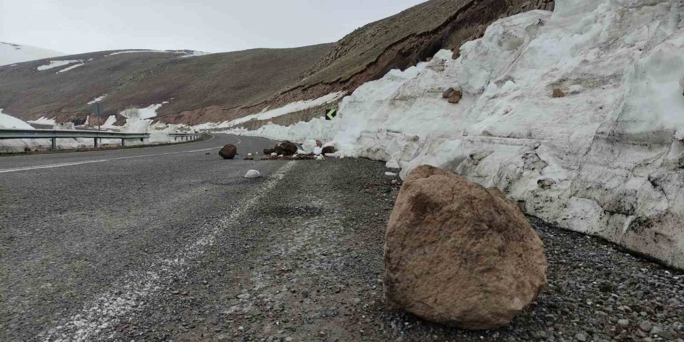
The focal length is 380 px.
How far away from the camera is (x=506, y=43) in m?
8.98

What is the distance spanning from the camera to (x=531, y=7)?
1120 centimetres

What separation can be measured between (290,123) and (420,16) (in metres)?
18.7

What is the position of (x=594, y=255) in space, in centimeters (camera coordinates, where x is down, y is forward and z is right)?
(59, 263, 175)

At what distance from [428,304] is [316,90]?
41206 mm

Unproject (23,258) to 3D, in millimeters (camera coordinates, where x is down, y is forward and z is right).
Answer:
(571, 2463, -2071)

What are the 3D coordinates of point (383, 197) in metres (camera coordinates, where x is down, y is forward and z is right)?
(0.34, 4.79, 0.52)

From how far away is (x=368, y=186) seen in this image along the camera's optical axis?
5.62m

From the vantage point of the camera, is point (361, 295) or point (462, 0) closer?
point (361, 295)

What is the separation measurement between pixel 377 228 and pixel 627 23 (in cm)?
535

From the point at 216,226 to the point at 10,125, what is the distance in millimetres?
16631

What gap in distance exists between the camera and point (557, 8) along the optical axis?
26.0ft

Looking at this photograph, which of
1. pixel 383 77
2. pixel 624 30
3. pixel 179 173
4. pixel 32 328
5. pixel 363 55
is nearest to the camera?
pixel 32 328

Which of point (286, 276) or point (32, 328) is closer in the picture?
point (32, 328)

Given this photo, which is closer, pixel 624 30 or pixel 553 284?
pixel 553 284

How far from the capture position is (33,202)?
4.02 metres

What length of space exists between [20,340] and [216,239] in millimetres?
1440

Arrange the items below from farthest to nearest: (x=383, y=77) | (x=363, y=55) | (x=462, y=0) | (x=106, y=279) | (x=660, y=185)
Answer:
(x=363, y=55), (x=462, y=0), (x=383, y=77), (x=660, y=185), (x=106, y=279)

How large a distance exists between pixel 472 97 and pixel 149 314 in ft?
29.1

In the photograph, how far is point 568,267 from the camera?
2438mm

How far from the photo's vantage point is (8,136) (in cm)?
1157

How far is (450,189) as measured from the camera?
187 cm

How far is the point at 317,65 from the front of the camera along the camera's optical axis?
6231 cm
